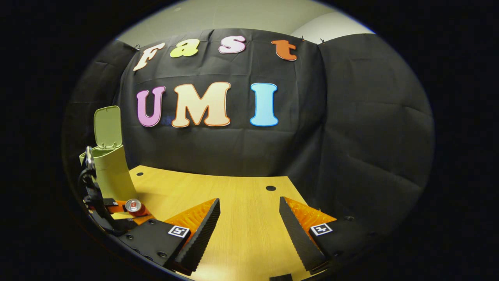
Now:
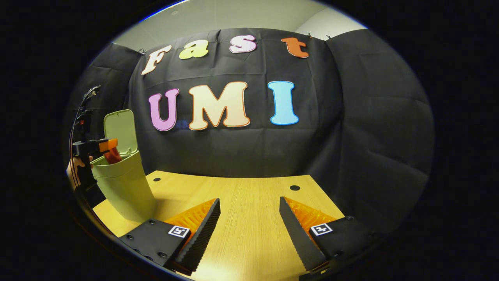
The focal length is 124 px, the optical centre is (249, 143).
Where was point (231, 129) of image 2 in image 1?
[212, 128]
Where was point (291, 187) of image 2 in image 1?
[267, 187]
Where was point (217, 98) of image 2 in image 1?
[200, 97]
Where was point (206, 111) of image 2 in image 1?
[189, 110]
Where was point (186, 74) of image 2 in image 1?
[174, 72]
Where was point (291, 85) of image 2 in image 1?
[274, 87]
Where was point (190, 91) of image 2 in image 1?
[175, 89]
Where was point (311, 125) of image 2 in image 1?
[290, 128]
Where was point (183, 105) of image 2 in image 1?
[168, 103]
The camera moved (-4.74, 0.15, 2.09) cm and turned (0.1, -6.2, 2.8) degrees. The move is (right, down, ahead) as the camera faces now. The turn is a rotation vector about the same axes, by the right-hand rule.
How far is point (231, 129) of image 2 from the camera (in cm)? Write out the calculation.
Same point in image 1: (212, 128)
Lens distortion: small
With the camera's turn undone = (212, 128) rotated by (-0.1, 6.2, -2.8) degrees = (226, 130)
Parallax in x = 226 − 231 = -5 px, too small to triangulate
Depth ≈ 71.9 cm
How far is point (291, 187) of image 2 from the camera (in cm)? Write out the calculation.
Same point in image 1: (267, 187)
Lens distortion: too large to triangulate
Depth ≈ 61.4 cm
